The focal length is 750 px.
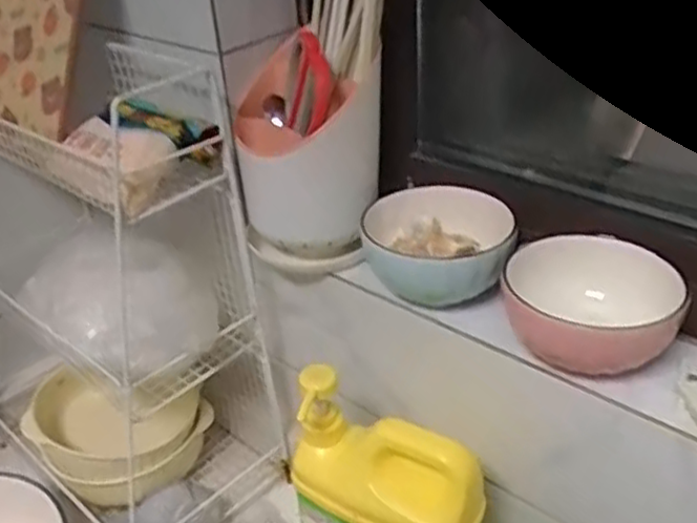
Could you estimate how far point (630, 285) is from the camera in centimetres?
52.3

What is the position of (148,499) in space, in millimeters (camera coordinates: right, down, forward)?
(-193, 229, 718)

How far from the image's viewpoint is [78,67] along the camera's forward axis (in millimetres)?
619

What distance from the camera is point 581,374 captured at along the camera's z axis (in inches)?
18.90

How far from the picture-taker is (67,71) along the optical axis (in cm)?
61.6

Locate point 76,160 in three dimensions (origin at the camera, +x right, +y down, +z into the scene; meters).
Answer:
(-0.208, -0.077, 0.569)

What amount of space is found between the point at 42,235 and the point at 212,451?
0.327 m

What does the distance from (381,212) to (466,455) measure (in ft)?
0.638

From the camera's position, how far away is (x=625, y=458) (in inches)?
19.58

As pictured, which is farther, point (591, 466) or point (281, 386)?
point (281, 386)

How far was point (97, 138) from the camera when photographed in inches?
23.30

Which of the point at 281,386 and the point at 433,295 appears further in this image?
the point at 281,386

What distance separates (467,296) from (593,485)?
0.526 feet

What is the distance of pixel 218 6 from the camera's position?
22.58 inches

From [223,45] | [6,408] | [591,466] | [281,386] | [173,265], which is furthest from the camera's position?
[6,408]

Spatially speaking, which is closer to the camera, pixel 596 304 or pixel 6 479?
pixel 596 304

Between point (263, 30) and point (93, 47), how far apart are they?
0.144 metres

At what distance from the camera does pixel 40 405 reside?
0.766 m

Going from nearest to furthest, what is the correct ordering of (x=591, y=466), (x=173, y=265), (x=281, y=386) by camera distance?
1. (x=591, y=466)
2. (x=173, y=265)
3. (x=281, y=386)

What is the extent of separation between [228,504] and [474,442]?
11.41 inches

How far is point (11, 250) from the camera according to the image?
0.854 m

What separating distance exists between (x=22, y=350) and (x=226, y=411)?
272 millimetres

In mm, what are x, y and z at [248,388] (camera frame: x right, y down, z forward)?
(-107, 136, 800)
